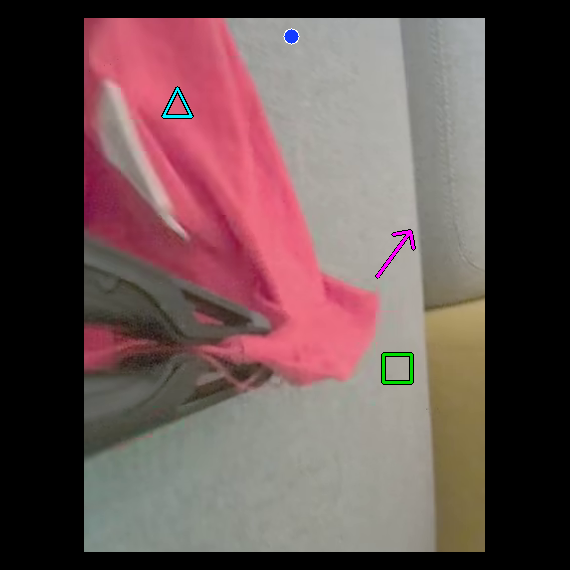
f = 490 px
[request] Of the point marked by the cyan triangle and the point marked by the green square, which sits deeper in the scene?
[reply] The point marked by the green square.
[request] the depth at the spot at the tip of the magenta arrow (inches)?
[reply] 13.6 inches.
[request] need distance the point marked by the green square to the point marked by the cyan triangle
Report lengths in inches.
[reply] 8.7 inches.
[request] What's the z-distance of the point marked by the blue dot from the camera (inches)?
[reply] 9.9 inches.
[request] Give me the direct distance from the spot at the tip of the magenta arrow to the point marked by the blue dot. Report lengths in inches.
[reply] 5.9 inches.
